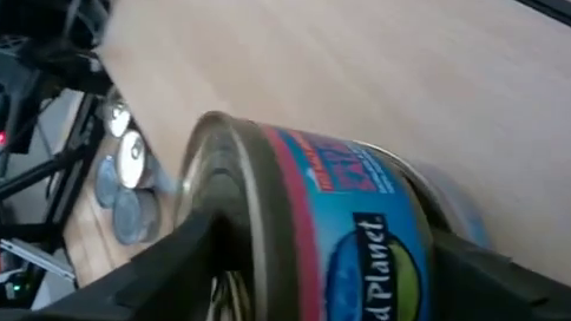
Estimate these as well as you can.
Relative to the camera, the spot at pixel (54, 236) sits at a depth of 77.3 cm.
The Euclidean distance from the spot at pixel (262, 214) to the spot at pixel (363, 91) measures 11.9 cm.
The camera is separated from the spot at pixel (363, 91) by 17.9 cm.
Looking at the spot at pixel (325, 187) and the spot at pixel (162, 6), the one further back is the spot at pixel (162, 6).
The photo places the spot at pixel (378, 272) at a depth of 7.6 cm.
